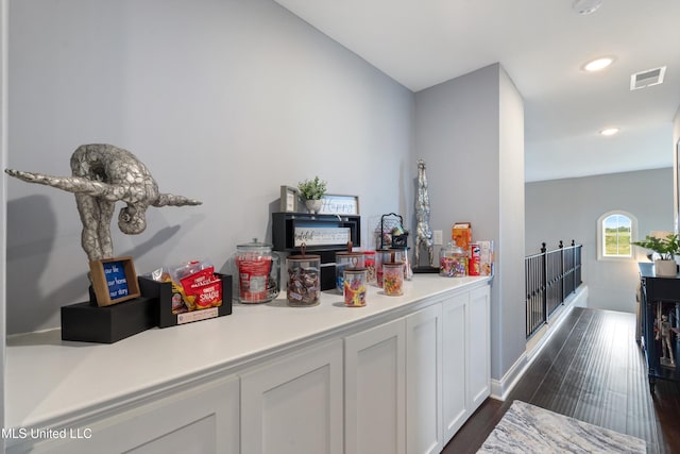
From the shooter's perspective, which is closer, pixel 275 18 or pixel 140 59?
pixel 140 59

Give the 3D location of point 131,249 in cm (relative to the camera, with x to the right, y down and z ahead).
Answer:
(-78, 8, 113)

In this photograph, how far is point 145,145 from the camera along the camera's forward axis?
1165mm

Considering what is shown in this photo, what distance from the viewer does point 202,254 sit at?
1.31 meters

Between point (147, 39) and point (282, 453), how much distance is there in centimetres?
152

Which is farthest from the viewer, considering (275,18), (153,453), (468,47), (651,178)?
(651,178)

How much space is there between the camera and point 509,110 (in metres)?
2.41

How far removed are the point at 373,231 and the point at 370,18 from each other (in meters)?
1.32

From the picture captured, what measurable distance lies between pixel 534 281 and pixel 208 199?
3750mm

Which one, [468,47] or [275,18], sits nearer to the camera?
[275,18]

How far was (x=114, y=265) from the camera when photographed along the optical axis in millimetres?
935

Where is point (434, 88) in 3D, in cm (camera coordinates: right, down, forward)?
(80, -117, 258)

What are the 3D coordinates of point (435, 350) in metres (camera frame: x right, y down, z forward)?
(0.48, 0.62, 1.53)

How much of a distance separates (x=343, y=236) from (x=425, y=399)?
0.94m

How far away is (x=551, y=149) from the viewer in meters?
4.57

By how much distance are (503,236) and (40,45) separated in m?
2.59

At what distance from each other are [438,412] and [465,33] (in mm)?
2199

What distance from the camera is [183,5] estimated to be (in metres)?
1.28

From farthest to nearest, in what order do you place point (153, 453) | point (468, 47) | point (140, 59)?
1. point (468, 47)
2. point (140, 59)
3. point (153, 453)

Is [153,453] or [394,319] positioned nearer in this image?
[153,453]

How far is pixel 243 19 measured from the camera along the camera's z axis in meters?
1.48

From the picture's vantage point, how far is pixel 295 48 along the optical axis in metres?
1.71

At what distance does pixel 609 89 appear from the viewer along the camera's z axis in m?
2.61
